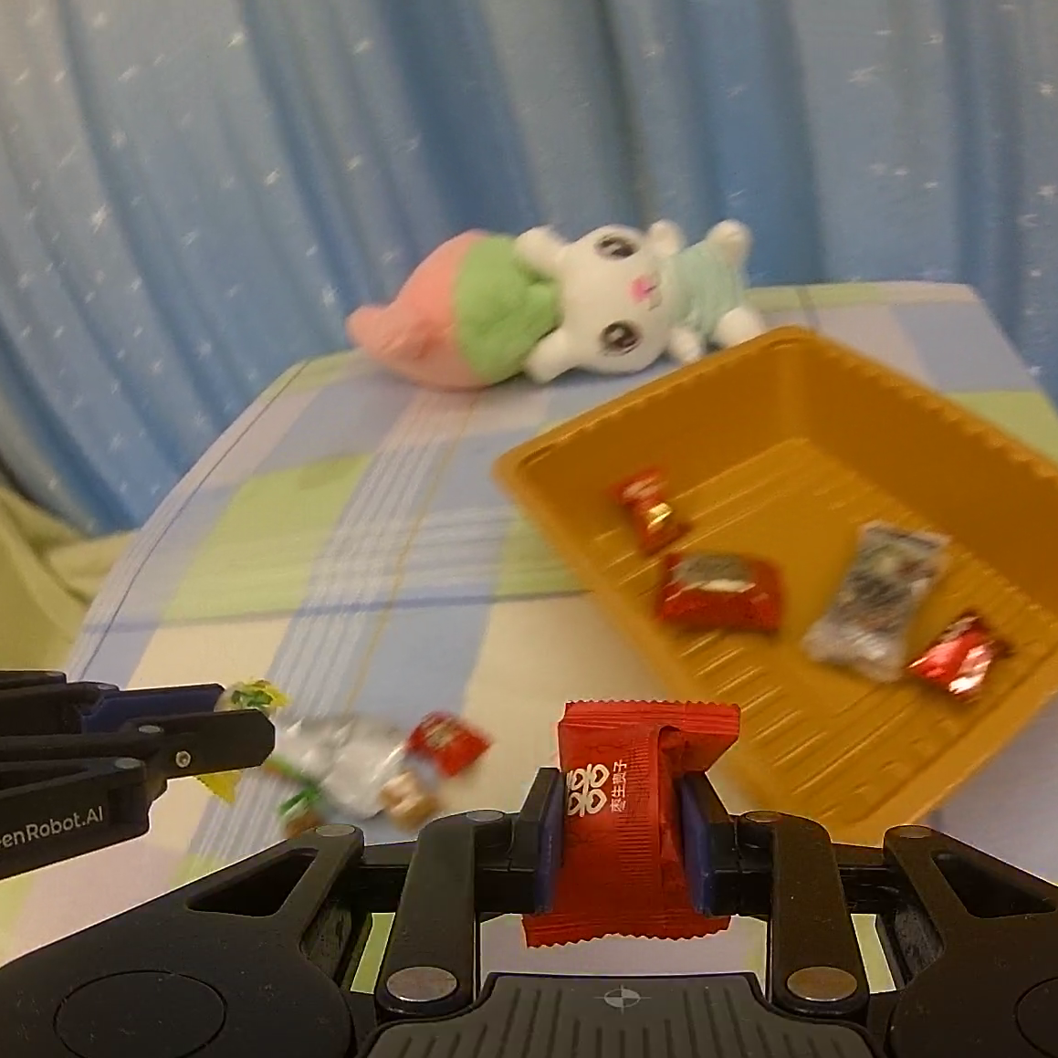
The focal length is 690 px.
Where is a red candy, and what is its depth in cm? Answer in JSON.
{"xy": [452, 743], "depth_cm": 30.9}
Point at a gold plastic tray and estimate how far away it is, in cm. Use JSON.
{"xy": [787, 438], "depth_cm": 41.8}
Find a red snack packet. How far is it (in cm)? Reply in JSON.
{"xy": [624, 751], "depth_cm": 13.8}
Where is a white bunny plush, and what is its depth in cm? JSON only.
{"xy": [640, 294], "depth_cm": 48.0}
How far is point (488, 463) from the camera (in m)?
0.481
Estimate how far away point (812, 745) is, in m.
0.281
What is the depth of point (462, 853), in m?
0.084
